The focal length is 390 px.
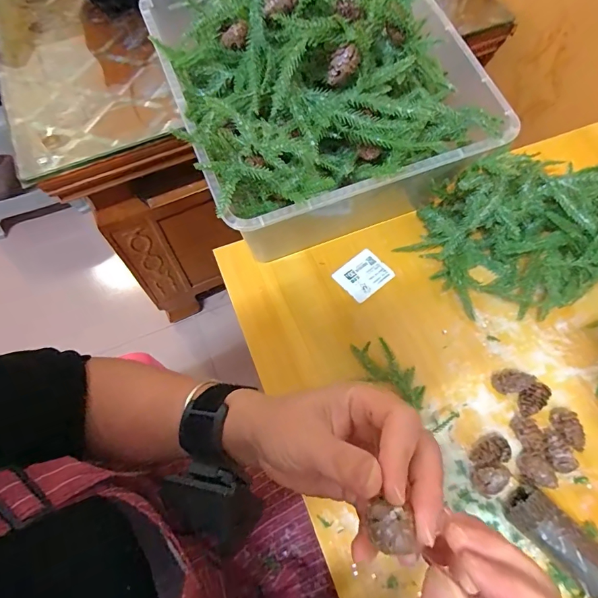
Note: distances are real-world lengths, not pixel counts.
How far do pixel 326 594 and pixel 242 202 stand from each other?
1.299 ft

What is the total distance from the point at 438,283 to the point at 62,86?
2.003 feet

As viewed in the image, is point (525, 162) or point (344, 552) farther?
point (525, 162)

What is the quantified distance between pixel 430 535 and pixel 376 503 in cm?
2.4

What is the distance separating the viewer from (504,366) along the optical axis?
1.335 feet

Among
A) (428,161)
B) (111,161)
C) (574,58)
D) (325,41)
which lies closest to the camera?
(325,41)

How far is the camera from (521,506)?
0.326 meters

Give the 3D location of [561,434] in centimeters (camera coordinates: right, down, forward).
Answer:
(24.4, 12.6, 36.7)

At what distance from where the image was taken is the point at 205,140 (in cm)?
33.9

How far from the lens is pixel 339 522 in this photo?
34.7 centimetres

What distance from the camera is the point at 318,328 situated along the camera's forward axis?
44.0cm

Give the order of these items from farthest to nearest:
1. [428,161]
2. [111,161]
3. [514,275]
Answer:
[111,161]
[514,275]
[428,161]

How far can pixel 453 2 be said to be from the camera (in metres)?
0.686

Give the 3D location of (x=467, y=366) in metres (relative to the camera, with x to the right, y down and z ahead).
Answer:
(0.175, 0.070, 0.408)

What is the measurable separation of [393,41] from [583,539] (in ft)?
1.520

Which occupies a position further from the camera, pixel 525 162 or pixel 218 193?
pixel 525 162

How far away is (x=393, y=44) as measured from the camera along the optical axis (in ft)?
1.232

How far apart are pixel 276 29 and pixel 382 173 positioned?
6.21 inches

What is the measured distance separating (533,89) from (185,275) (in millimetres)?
743

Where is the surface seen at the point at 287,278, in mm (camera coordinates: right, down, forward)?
(-13, -24, 461)

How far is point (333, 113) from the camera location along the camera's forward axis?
35.6 cm

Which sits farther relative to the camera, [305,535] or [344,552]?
[305,535]

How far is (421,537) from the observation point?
0.531 ft
